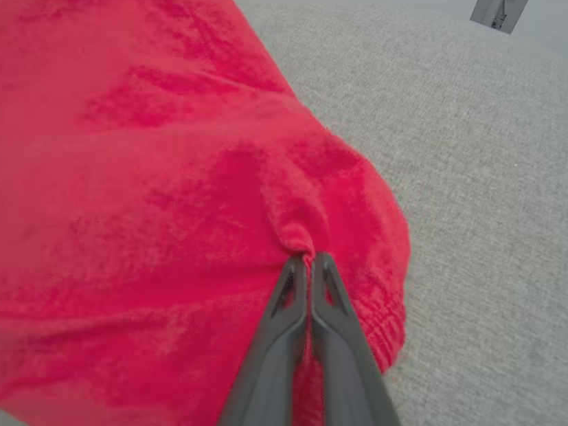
Which one's further back, the spot at pixel (100, 344) or the spot at pixel (452, 113)? Answer: spot at pixel (452, 113)
From the camera, how far is the spot at pixel (483, 321)? Give it in centimeters. No need to be exact. Number only. Answer: 12
How far is the spot at pixel (448, 379) away from the spot at pixel (49, 85)? Give it in centimeters. No need to be exact. Number only. Answer: 21
Which one is closer to the lens, the spot at pixel (49, 85) or the spot at pixel (461, 334), in this image? Answer: spot at pixel (461, 334)
How far is the spot at pixel (483, 321) located from the spot at pixel (461, 334)? Give it in centimeters. No need to be exact. Number only. Answer: 1
Camera-to-spot at pixel (381, 108) range? Give it in centimeters. No need to be exact. Number only. Answer: 19
